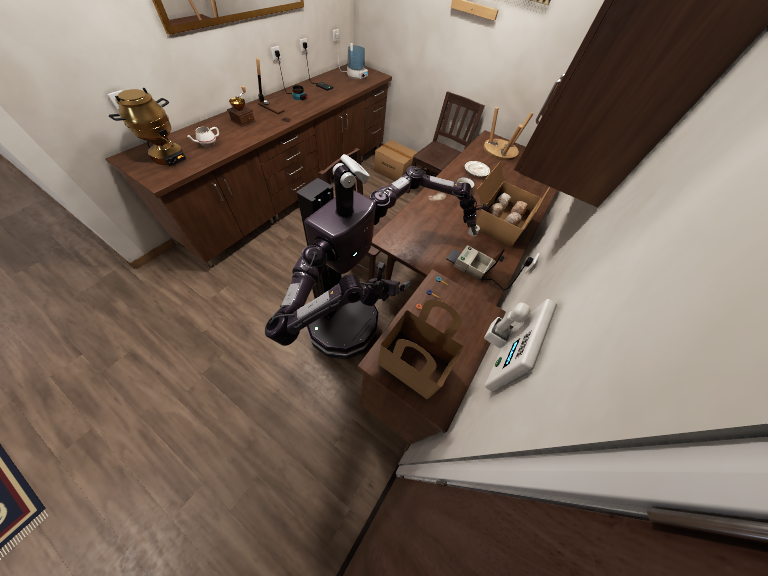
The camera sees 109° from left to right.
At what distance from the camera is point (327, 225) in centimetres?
108.7

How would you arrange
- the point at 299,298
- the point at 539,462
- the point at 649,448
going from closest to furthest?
the point at 649,448 < the point at 539,462 < the point at 299,298

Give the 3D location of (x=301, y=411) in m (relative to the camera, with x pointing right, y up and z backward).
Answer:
(-0.553, -0.829, -1.838)

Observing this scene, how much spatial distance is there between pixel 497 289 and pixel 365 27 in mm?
3045

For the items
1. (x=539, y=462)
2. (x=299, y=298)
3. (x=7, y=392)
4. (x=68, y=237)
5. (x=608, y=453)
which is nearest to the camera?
(x=608, y=453)

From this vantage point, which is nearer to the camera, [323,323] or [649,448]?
[649,448]

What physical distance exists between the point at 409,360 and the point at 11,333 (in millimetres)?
2854

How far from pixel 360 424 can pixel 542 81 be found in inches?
120.68

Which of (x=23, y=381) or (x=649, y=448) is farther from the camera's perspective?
(x=23, y=381)

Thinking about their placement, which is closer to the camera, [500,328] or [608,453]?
[608,453]

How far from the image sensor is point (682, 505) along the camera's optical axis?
219 millimetres

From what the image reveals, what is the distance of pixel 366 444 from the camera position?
1.767m

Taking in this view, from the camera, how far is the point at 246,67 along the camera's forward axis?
2.212 metres

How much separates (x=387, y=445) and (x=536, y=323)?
1.481m

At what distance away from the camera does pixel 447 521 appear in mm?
633

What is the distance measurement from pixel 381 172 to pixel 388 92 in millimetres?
846

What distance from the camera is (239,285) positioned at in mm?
2325

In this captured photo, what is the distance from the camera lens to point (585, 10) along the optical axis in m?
1.919

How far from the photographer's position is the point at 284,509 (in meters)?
1.553

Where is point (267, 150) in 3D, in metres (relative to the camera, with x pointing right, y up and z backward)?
(-0.934, 1.103, -2.197)

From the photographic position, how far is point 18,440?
161.2 centimetres

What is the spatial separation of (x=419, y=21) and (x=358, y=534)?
3962 millimetres

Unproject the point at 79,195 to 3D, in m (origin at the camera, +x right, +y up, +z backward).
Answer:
(-1.986, 0.603, -1.787)
